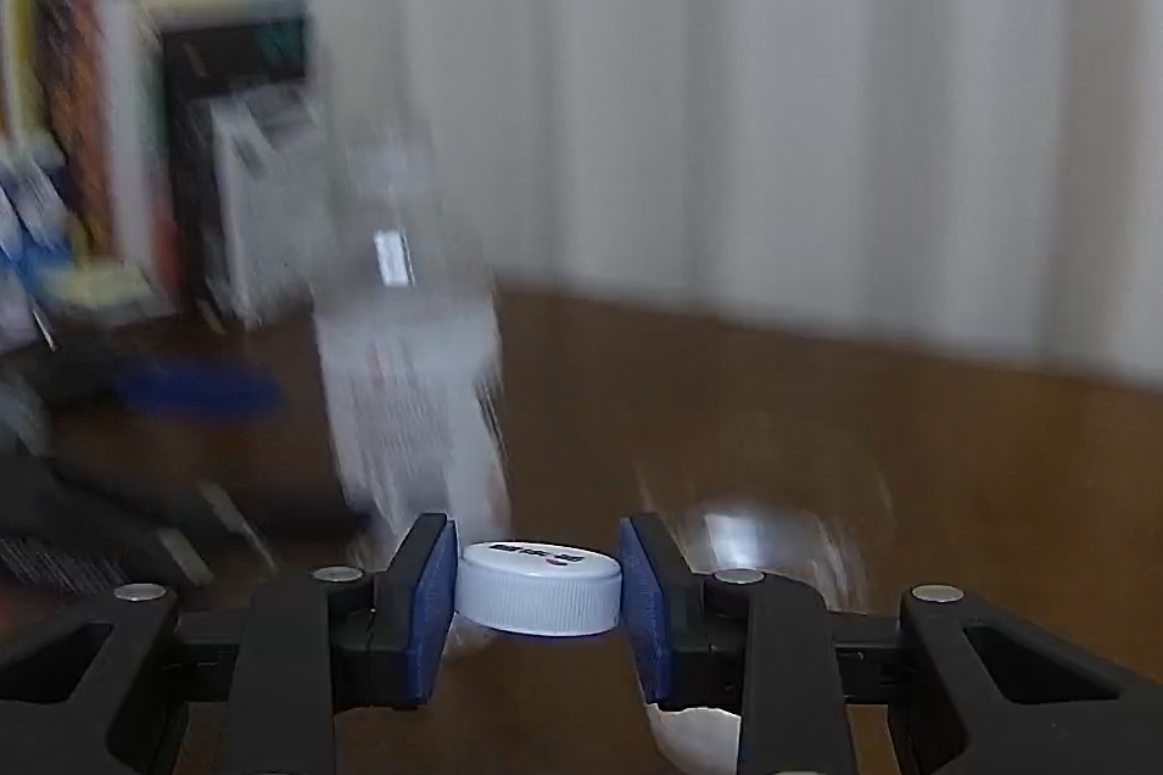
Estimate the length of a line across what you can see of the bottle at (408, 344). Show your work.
Actual span ~ 5.7 cm
Endpoints: (320, 358), (497, 330)
Span in the image = sqrt((497 - 320)**2 + (358 - 330)**2) = 179 px
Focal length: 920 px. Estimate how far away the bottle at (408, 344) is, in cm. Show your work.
Distance = focal length * actual span / span in the image = 920 * 5.7 / 179 = 29.3 cm
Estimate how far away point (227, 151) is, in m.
0.583
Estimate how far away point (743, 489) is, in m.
0.406
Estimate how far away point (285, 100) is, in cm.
62.0
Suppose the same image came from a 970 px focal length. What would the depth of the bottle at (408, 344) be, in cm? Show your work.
Distance = focal length * actual span / span in the image = 970 * 5.7 / 179 = 30.9 cm
